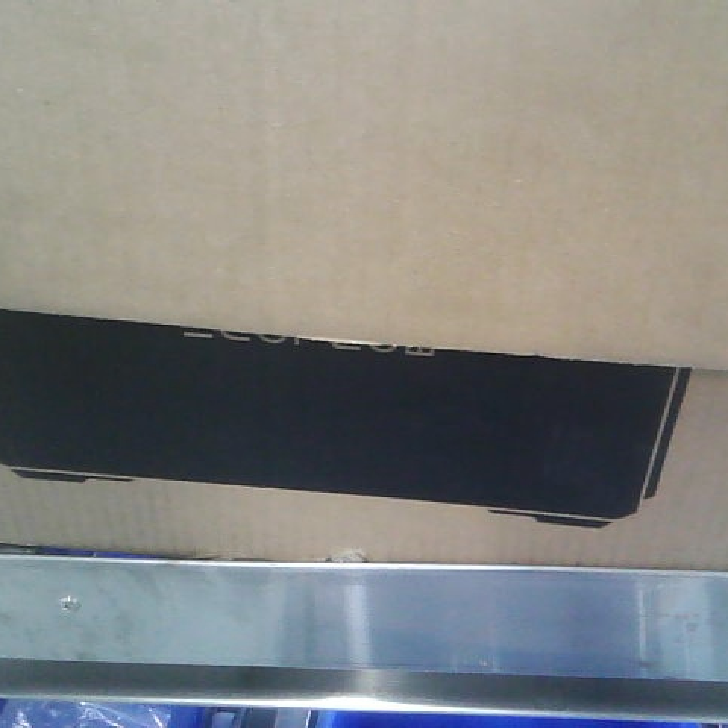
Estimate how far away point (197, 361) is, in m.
0.25
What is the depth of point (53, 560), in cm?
30.3
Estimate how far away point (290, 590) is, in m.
0.30
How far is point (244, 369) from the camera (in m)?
0.25
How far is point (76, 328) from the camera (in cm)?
24.9
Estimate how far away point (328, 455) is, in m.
0.27
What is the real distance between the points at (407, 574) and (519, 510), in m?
0.05
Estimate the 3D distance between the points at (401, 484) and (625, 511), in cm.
8.5
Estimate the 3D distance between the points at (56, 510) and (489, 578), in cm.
17.2
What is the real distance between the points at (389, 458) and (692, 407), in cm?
10.8
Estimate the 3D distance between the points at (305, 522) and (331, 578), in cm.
2.7
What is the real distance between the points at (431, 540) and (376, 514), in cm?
2.5
